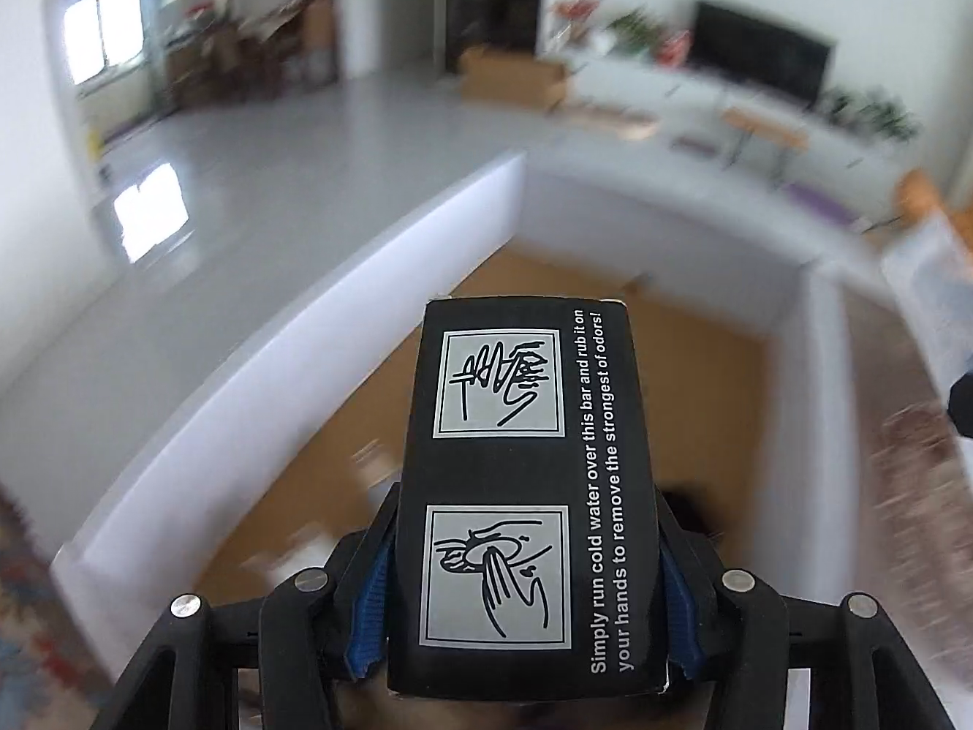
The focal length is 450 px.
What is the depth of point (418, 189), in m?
1.743
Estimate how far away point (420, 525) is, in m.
0.092
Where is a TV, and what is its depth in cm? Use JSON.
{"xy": [732, 43], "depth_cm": 191.1}
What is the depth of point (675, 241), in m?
0.359
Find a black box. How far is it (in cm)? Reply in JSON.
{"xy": [525, 592], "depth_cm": 8.5}
